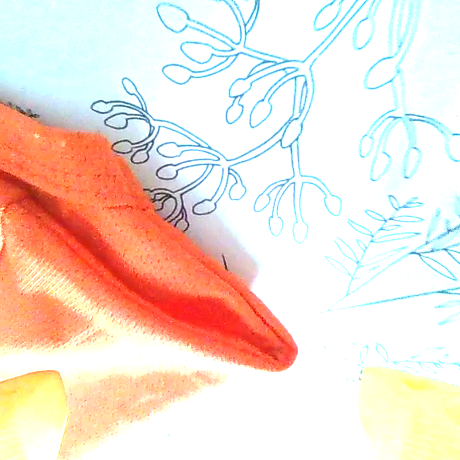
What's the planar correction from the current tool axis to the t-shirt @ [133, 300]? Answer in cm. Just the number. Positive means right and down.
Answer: -1.9, -1.9
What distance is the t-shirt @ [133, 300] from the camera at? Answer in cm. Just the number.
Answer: 9.4
